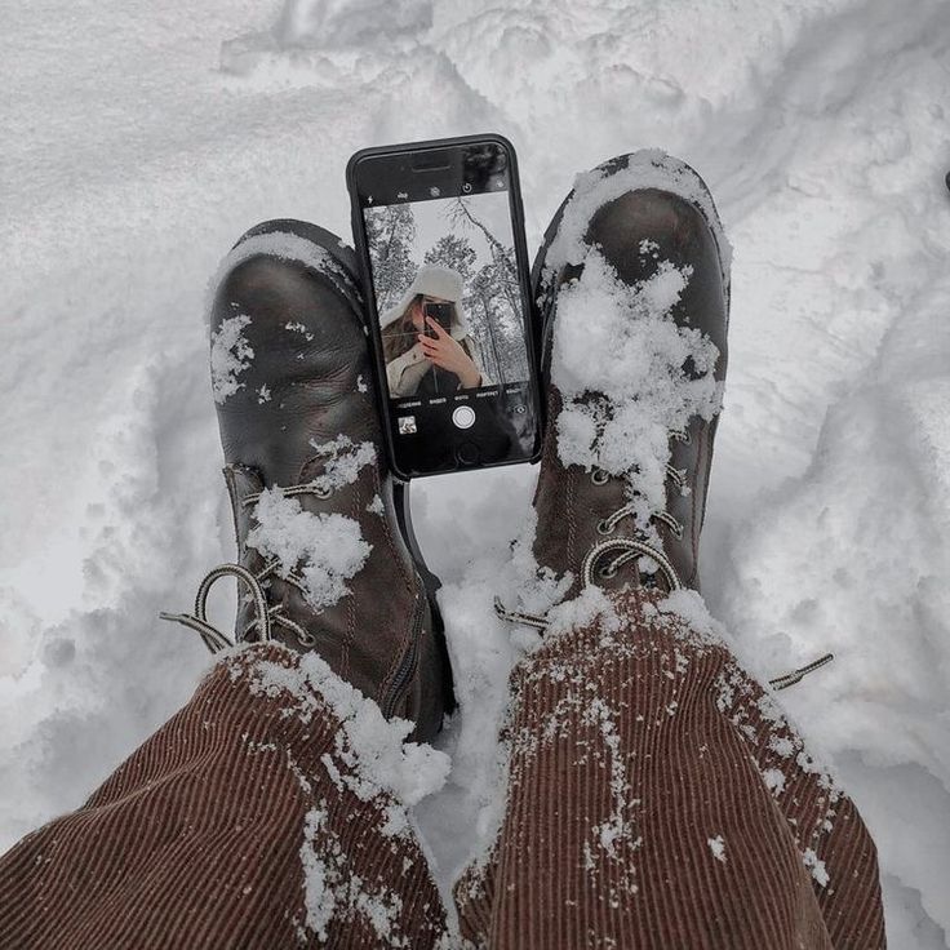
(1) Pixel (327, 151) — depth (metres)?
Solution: Approximately 0.674 m.
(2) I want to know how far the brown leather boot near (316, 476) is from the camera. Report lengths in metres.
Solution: About 0.596 m from the camera.
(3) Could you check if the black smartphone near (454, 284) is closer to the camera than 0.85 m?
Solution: yes
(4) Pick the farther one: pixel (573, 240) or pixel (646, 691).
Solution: Pixel (573, 240) is the farther one.
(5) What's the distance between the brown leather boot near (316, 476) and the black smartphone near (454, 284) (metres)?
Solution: Close to 0.105 m.
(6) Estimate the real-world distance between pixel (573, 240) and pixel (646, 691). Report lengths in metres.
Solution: Somewhere around 0.229 m.
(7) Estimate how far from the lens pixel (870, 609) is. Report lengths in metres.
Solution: Somewhere near 0.583 m.
